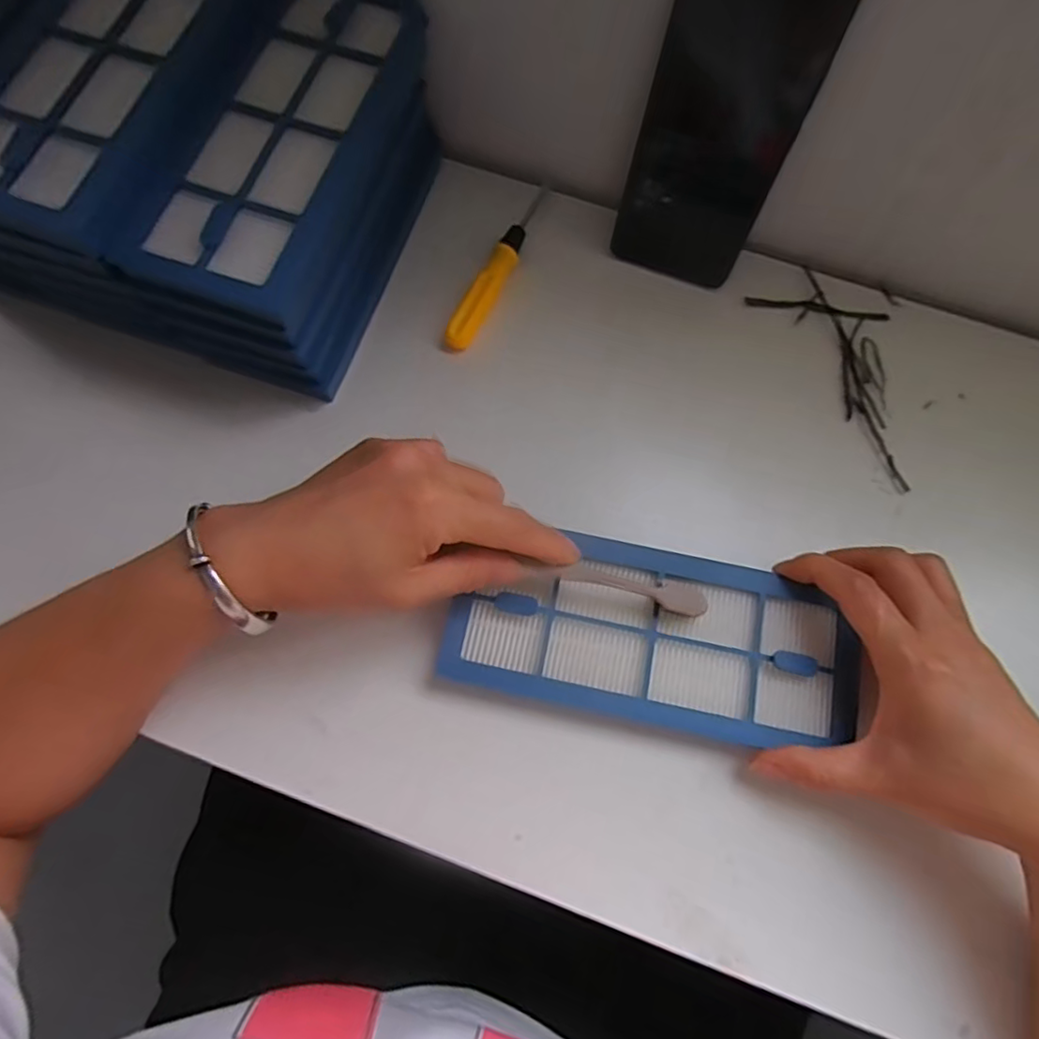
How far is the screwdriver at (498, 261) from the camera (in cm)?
38.2
